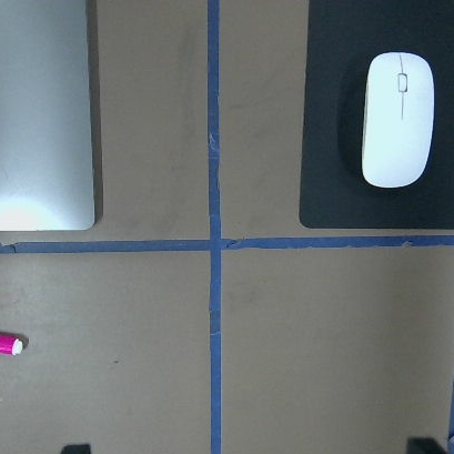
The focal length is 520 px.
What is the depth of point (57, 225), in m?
0.444
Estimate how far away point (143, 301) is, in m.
0.467
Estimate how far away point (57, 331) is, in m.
0.468
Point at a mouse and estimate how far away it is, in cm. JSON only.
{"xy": [399, 110], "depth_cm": 42.5}
